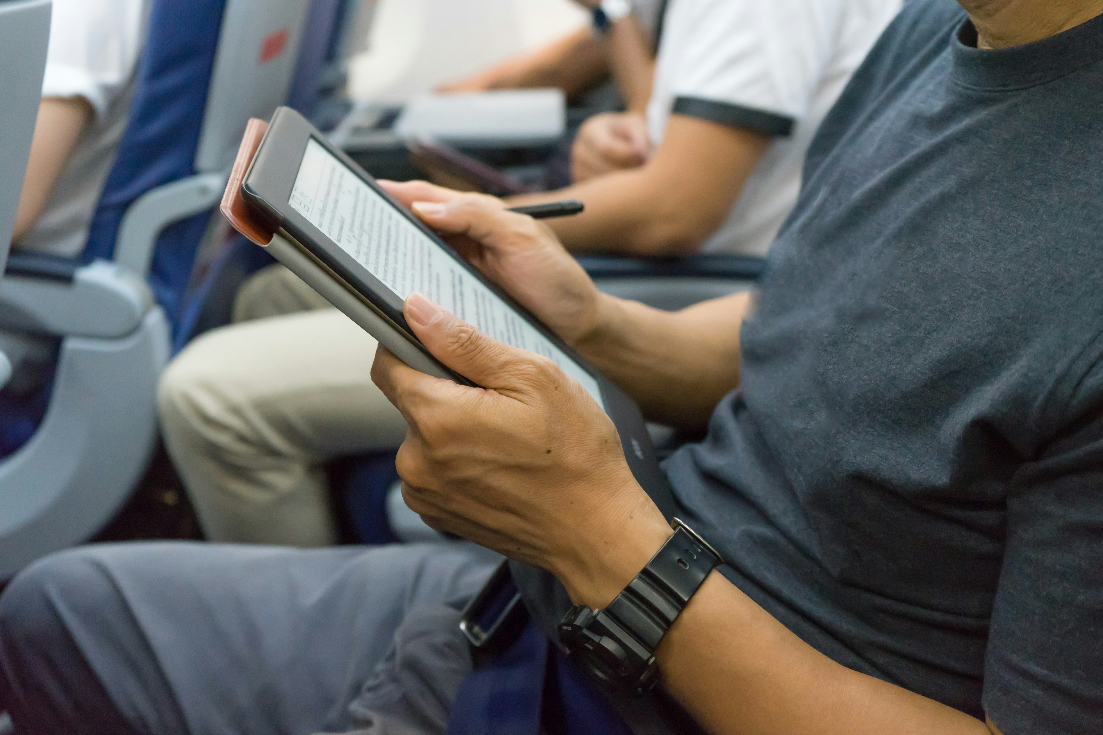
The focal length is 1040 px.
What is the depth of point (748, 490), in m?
0.478
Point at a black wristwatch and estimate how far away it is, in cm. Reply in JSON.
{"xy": [639, 615], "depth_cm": 41.5}
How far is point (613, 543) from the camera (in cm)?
42.2
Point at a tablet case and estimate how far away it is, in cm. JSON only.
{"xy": [398, 340], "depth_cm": 39.9}
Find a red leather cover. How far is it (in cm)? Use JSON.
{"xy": [234, 187], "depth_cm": 36.7}
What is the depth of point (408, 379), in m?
0.409
